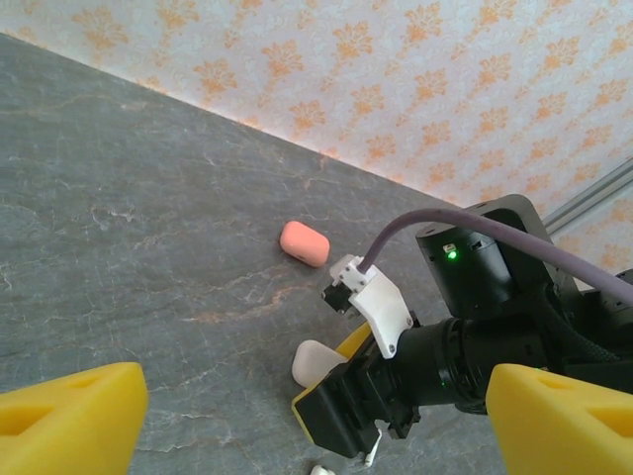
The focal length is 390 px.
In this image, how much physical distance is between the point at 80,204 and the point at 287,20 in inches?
12.90

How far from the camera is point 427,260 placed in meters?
0.247

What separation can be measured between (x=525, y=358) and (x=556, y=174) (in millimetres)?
685

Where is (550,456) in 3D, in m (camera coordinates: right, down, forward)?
(0.044, 0.040, 0.071)

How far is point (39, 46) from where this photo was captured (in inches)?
18.21

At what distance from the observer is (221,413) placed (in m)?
0.306

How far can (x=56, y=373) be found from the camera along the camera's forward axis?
267 millimetres

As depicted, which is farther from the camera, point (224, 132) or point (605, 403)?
point (224, 132)

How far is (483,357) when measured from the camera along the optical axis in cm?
23.8

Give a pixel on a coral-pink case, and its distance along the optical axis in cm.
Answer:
[305,243], 44.2 cm

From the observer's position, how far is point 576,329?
204 millimetres

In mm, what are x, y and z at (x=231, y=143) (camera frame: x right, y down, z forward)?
(-106, -125, 516)

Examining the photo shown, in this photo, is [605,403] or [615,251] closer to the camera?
[605,403]

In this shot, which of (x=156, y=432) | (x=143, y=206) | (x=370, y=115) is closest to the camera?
(x=156, y=432)

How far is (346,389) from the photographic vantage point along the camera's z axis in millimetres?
270

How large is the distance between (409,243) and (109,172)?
41.1cm

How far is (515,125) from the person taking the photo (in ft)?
2.150

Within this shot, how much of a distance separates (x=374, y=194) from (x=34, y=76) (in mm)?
461
